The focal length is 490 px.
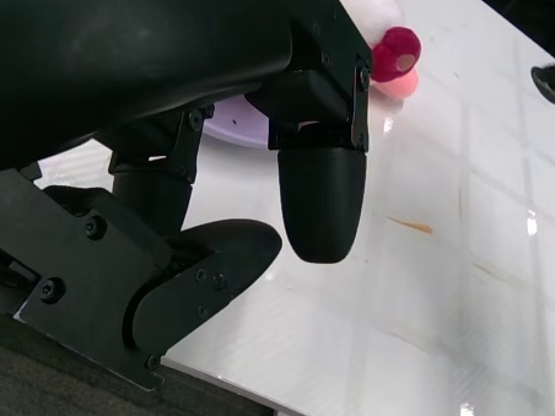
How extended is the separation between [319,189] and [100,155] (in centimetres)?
17.8

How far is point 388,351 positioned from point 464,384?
6.8cm

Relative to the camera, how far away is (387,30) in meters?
0.363

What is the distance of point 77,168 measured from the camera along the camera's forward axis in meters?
0.263

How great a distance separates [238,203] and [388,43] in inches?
6.74

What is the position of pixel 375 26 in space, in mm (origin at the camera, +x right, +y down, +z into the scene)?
(74, -138, 360)

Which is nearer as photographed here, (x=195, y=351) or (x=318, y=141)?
(x=318, y=141)

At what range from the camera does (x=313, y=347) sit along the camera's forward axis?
0.288m

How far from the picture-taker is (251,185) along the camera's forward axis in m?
0.310

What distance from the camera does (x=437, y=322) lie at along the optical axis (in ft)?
1.130

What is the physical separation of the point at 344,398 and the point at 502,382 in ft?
0.470

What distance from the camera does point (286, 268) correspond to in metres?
0.300

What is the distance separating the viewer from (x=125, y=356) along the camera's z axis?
0.094 meters

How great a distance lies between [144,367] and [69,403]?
0.880 m

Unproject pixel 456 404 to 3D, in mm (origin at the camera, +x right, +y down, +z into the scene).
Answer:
(120, 132, 324)

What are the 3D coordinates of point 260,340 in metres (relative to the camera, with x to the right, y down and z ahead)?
(-0.009, 0.073, 0.274)

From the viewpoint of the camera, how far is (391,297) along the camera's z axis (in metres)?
0.332

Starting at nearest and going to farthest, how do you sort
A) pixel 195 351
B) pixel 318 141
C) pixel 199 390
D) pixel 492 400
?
pixel 318 141, pixel 195 351, pixel 492 400, pixel 199 390

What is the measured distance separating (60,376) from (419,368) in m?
0.744

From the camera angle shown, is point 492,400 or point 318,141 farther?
point 492,400

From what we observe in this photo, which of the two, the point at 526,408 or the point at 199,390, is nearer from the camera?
the point at 526,408

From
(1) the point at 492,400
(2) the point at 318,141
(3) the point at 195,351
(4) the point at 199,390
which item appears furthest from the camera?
(4) the point at 199,390

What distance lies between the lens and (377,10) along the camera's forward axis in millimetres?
359
